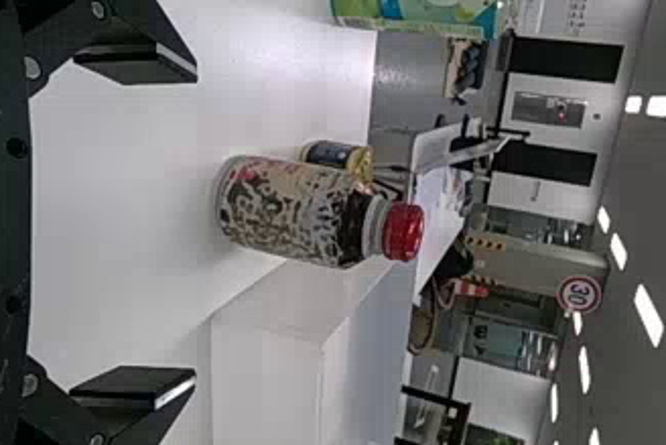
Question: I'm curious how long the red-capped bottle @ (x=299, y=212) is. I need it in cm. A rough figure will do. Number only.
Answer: 13

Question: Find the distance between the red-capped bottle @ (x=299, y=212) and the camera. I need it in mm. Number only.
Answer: 267

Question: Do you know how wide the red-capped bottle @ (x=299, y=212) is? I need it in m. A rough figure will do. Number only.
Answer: 0.06

